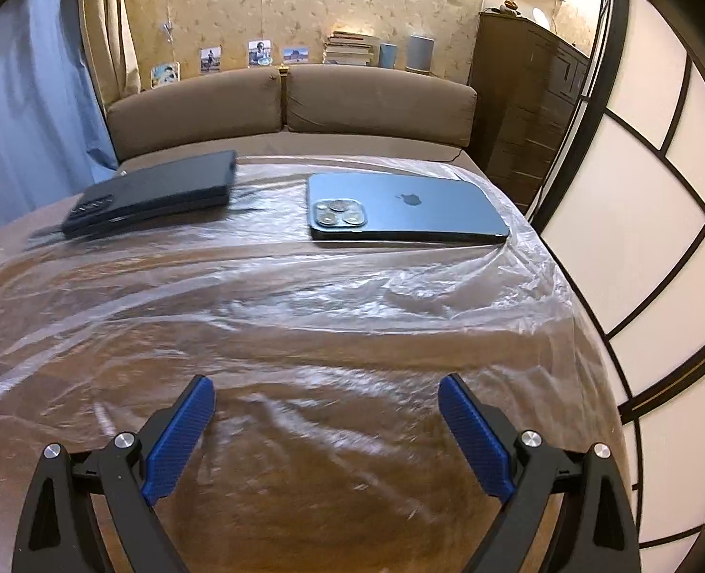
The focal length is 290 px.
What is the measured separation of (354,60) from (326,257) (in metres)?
1.552

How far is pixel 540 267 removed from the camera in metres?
0.179

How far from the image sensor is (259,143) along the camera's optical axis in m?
1.183

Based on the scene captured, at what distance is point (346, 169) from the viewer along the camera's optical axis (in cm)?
22.5

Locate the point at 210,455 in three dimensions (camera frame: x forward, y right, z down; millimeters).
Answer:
(92, -56, 67)

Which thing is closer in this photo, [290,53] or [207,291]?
[207,291]

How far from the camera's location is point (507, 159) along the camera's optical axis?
1.352 m

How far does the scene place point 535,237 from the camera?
0.204 meters

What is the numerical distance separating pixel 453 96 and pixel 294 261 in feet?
4.909

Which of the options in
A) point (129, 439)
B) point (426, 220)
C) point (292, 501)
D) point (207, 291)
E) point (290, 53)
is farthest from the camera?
point (290, 53)

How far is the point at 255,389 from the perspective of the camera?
0.370 feet

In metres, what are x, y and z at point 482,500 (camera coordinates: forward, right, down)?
(0.091, 0.058, 0.089)

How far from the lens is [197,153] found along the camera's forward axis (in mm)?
1129

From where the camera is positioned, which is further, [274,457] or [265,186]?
[265,186]

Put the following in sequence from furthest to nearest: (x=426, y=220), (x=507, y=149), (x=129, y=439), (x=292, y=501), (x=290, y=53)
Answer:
(x=507, y=149) > (x=290, y=53) > (x=426, y=220) > (x=292, y=501) > (x=129, y=439)

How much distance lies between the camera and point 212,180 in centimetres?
18.1

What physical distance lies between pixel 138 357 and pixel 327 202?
0.481ft

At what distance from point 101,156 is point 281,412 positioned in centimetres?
173.8

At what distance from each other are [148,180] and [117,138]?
5.099 ft

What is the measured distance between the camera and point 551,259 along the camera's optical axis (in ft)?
0.621

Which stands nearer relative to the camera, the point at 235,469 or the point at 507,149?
the point at 235,469

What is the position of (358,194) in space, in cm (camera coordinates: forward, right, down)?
(19.7, 0.5, -6.4)

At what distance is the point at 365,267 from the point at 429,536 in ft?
0.447
